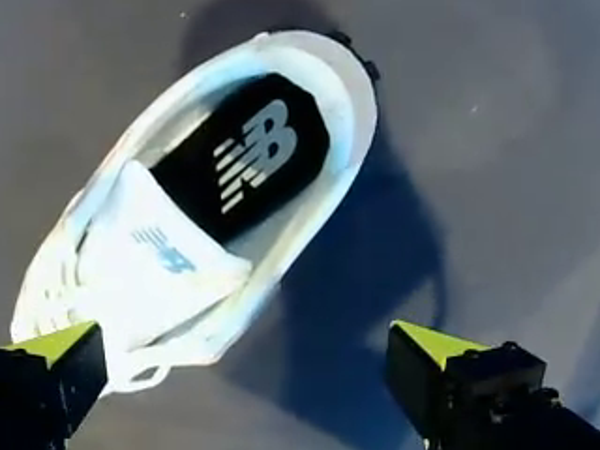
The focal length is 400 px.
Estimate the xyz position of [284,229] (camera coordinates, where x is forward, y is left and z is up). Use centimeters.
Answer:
(16.9, 0.7, -0.2)

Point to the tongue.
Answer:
[156, 246]

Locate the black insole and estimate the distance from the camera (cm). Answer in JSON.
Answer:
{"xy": [246, 154], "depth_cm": 19.3}

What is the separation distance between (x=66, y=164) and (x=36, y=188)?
0.104 feet

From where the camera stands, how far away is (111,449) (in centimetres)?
29.3

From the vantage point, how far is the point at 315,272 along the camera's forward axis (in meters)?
0.259

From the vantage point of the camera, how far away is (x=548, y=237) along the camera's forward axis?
27.0cm

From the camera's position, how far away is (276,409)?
28.7cm

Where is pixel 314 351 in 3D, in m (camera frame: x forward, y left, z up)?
(0.275, -0.012, -0.091)

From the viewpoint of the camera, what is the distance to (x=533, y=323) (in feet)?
0.948

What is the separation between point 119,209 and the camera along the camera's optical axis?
0.146 metres

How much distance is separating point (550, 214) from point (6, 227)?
1.353 ft

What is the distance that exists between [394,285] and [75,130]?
9.38 inches

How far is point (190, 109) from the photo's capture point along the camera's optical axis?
15.7 cm

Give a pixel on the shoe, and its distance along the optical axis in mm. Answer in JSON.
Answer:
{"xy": [205, 197], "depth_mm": 197}

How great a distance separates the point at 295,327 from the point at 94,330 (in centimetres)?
18.7

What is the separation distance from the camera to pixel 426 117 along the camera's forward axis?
0.240 metres

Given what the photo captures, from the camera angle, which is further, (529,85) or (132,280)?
(529,85)

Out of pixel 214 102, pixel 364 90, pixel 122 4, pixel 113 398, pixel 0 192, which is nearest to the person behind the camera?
pixel 364 90
